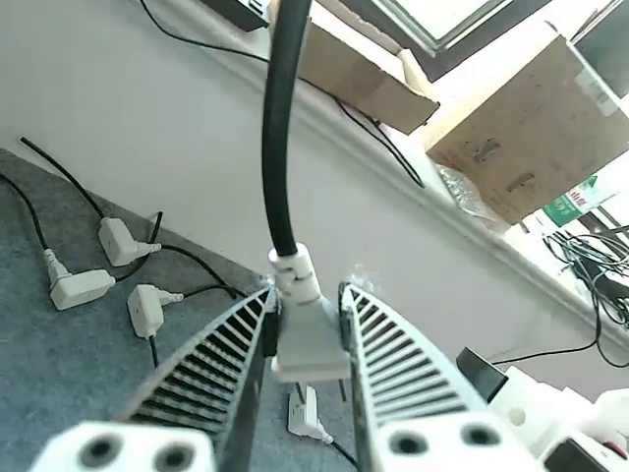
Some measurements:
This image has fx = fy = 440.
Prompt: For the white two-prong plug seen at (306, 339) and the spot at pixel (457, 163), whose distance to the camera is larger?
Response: spot at pixel (457, 163)

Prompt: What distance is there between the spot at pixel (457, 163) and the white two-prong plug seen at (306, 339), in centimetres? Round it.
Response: 48

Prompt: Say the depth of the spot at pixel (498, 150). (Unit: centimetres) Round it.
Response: 55

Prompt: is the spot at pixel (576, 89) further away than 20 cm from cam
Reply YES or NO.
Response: YES.

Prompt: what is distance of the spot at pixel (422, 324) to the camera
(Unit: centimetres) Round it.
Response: 71

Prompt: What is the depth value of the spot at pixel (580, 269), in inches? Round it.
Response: 28

